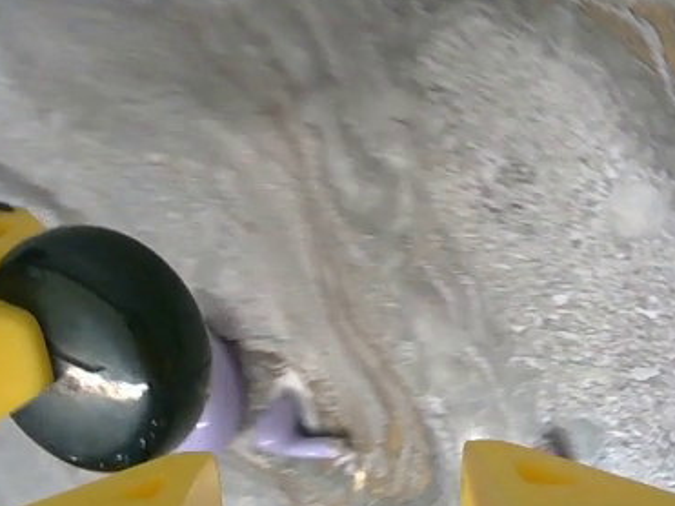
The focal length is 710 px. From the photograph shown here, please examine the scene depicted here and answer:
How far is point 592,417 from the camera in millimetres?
160

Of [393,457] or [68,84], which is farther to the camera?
[68,84]

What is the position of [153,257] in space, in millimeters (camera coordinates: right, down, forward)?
(-35, 1, 134)

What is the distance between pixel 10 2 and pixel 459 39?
265 millimetres

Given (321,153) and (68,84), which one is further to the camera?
(68,84)

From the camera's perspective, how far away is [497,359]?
0.176m

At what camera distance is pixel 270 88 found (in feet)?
0.714

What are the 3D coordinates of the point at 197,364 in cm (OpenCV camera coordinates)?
(-2.6, 2.1, 13.3)

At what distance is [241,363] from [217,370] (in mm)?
10

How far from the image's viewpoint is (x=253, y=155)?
0.746 ft

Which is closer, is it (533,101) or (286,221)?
(533,101)

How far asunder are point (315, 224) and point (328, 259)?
0.036 ft

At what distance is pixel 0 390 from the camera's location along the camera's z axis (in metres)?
0.127

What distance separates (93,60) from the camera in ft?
0.953

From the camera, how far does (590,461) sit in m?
0.163

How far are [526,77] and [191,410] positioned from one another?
0.101 metres

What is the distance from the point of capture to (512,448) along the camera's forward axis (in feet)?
0.288

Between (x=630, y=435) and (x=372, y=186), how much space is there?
0.088 meters

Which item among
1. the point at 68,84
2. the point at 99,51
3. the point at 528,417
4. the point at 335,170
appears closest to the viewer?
the point at 528,417

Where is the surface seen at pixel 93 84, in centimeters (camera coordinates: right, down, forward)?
(-10.3, -7.1, 29.3)

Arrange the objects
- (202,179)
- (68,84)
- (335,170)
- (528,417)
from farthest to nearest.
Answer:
(68,84) > (202,179) > (335,170) > (528,417)

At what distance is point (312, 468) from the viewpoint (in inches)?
9.11

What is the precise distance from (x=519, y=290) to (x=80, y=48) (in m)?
0.221
